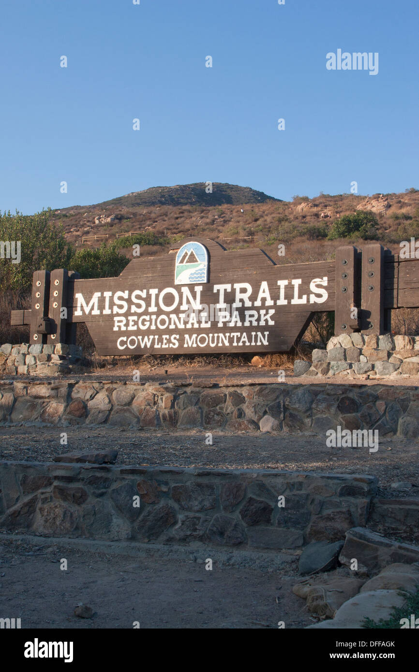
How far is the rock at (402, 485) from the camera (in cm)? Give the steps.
Edge pixels: (390, 486), (412, 485)
True span ≈ 17.9 cm
Apparent span = √((412 − 390)² + (486 − 485)²) = 22 px
Focal length ≈ 590 px
Depth = focal length × true span ÷ apparent span = 590 × 17.9 ÷ 22 = 480.0 cm
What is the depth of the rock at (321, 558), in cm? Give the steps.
Edge pixels: (298, 573), (343, 541)
True span ≈ 37.9 cm
Apparent span = √((343 − 298)² + (573 − 541)²) = 55 px
Depth = focal length × true span ÷ apparent span = 590 × 37.9 ÷ 55 = 406.6 cm
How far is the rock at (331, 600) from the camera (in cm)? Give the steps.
Edge pixels: (315, 616), (355, 578)
True span ≈ 32.7 cm
Apparent span = √((355 − 315)² + (616 − 578)²) = 55 px
Depth = focal length × true span ÷ apparent span = 590 × 32.7 ÷ 55 = 350.8 cm
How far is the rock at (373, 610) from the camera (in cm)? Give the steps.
Edge pixels: (334, 616), (404, 599)
True span ≈ 37.0 cm
Apparent span = √((404 − 334)² + (616 − 599)²) = 72 px
Depth = focal length × true span ÷ apparent span = 590 × 37.0 ÷ 72 = 303.2 cm
